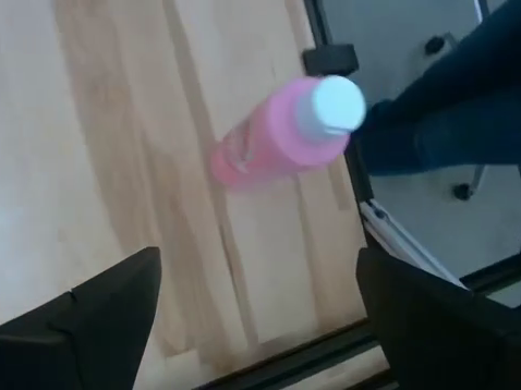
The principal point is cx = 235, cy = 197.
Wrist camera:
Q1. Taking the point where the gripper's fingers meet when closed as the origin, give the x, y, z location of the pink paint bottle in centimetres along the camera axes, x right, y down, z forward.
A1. (1.9, -4.9, 7.2)

